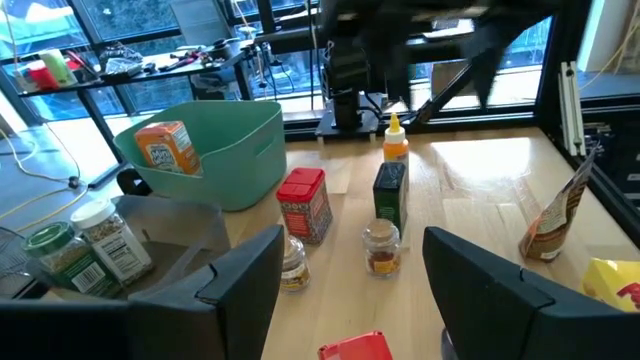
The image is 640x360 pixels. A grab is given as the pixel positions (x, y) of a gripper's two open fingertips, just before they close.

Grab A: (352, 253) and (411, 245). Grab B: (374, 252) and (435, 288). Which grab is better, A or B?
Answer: A

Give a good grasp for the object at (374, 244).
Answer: [[355, 251], [410, 248]]

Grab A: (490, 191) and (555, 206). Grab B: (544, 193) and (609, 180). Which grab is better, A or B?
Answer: B

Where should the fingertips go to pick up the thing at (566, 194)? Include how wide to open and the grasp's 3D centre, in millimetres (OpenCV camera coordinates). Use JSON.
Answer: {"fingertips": [[543, 184], [601, 199]], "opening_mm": 46, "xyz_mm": [234, 8, 302]}

